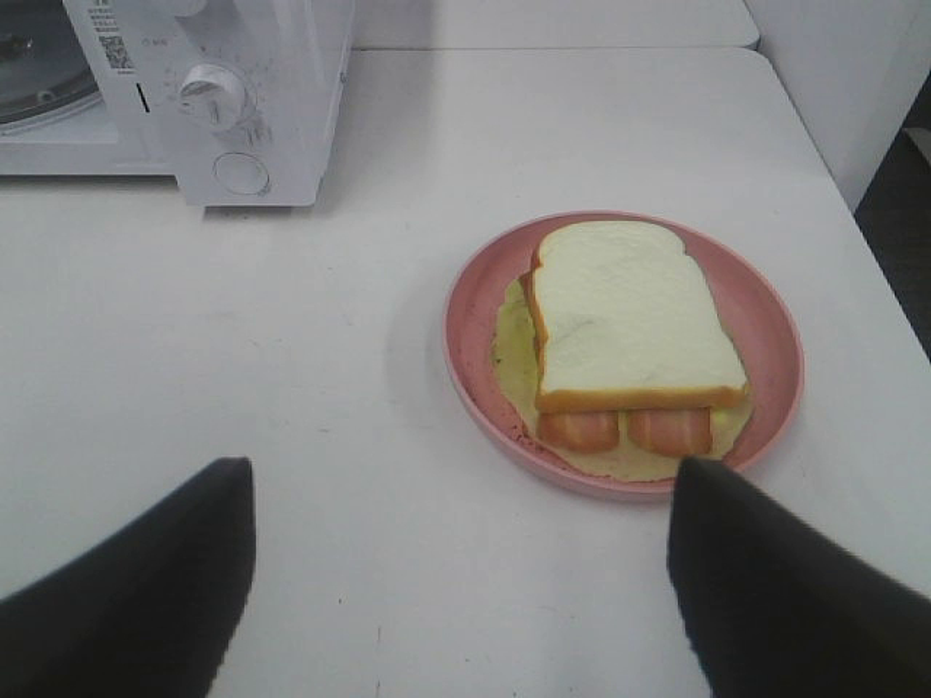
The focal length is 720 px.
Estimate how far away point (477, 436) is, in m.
0.42
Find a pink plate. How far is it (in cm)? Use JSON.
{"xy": [761, 326], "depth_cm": 45.0}
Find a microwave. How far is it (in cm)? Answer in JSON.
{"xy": [208, 93], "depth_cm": 43.3}
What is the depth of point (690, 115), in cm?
62.4
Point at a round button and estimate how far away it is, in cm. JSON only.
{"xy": [240, 173], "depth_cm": 49.9}
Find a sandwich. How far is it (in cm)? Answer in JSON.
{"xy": [618, 370], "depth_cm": 38.5}
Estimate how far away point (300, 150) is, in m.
0.48
